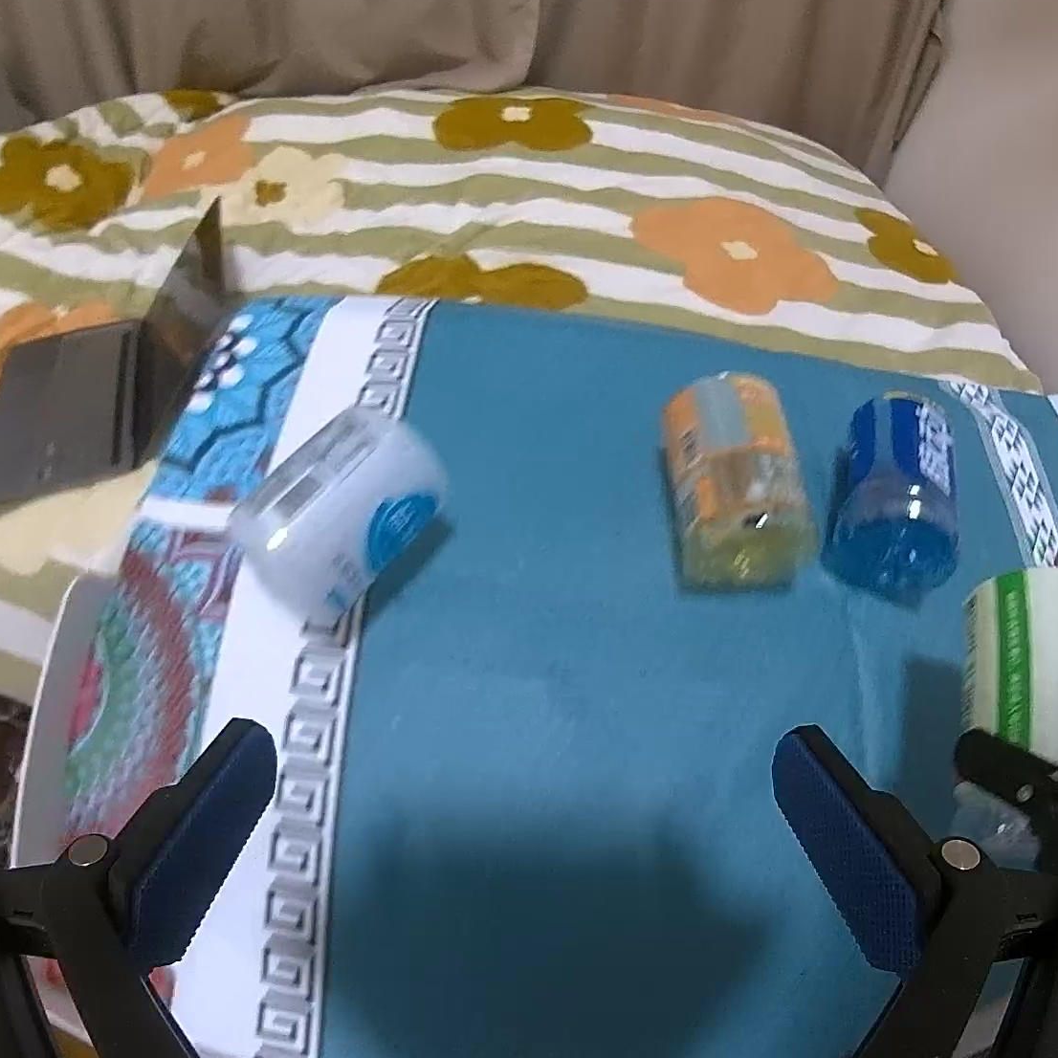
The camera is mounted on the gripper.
<question>Width of the white cup at (341, 517) greater than 40 mm?
A: Yes B: No</question>
<answer>A: Yes</answer>
<question>What's the range from the camera to the white cup at (341, 517)?
A: 202 mm B: 350 mm</question>
<answer>A: 202 mm</answer>
